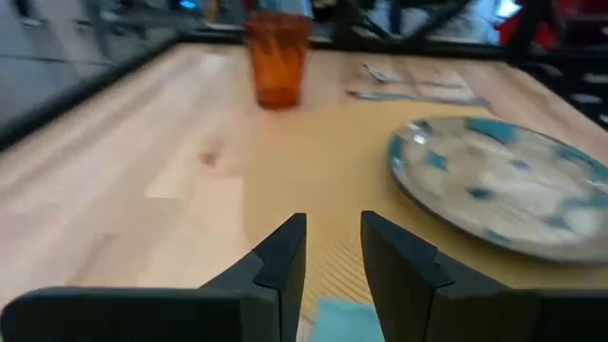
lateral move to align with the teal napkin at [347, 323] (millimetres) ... 14 right
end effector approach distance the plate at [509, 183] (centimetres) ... 17.5
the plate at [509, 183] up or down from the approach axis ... down
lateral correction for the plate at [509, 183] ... right
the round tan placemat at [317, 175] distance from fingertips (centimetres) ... 20.4
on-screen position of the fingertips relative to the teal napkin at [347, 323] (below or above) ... above
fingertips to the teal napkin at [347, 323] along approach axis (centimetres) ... 4.6
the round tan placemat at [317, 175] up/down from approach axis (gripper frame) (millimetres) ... 52 down
